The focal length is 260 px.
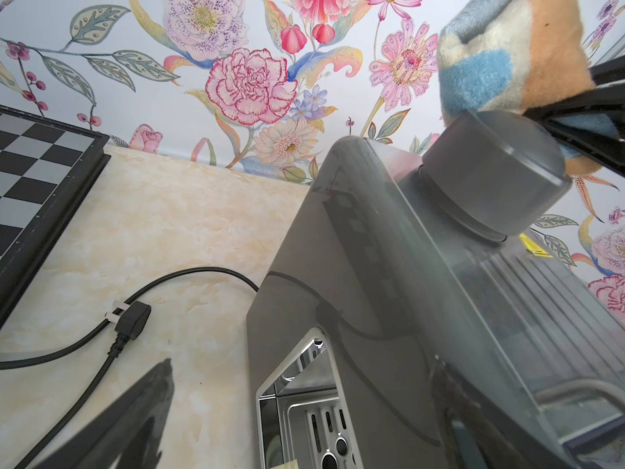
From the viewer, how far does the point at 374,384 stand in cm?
12.0

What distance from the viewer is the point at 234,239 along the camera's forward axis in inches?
16.82

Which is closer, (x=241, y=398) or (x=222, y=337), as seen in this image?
(x=241, y=398)

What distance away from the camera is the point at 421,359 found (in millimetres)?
100

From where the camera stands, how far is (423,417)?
9.9 cm

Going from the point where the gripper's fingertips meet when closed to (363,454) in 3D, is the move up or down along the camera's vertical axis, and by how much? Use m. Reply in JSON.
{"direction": "down", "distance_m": 0.045}

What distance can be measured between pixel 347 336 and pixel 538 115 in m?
0.177

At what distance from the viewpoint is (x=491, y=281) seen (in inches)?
5.02

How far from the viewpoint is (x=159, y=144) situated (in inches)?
19.33

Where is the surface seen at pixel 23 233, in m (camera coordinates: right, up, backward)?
(-0.304, 0.001, -0.263)

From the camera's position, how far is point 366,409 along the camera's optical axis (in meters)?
0.124

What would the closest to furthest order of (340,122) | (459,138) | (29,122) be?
(459,138)
(29,122)
(340,122)

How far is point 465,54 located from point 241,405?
1.117ft

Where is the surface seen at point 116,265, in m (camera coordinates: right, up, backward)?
(-0.246, -0.036, -0.320)

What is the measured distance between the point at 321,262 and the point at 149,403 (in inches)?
4.52

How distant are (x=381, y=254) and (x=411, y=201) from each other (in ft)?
0.129

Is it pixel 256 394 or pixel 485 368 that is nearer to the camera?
pixel 485 368

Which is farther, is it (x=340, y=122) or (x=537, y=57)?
(x=340, y=122)

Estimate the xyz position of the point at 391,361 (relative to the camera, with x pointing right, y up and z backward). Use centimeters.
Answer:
(3.3, -5.0, -11.3)

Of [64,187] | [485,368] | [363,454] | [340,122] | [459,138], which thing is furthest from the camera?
[340,122]

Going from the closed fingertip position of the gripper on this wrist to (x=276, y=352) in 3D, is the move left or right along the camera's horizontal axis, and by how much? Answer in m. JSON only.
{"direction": "left", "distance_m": 0.029}

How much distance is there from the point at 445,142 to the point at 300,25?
38.5cm

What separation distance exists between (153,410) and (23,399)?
25.5cm

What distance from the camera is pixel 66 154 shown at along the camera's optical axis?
1.129 ft

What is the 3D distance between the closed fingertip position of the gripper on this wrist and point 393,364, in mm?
40

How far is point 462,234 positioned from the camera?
14.4 cm

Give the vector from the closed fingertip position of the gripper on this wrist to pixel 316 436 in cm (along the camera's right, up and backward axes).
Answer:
(0.7, -13.4, -16.2)
